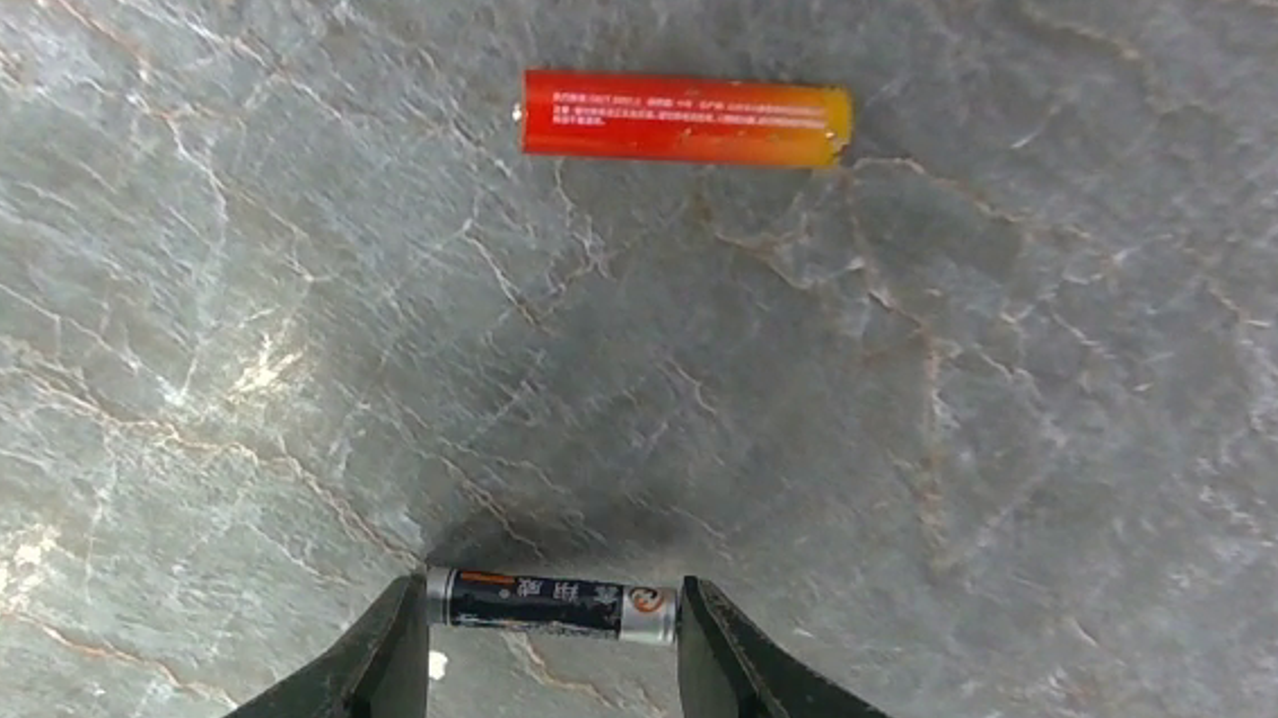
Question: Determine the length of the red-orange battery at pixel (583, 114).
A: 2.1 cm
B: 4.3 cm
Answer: B

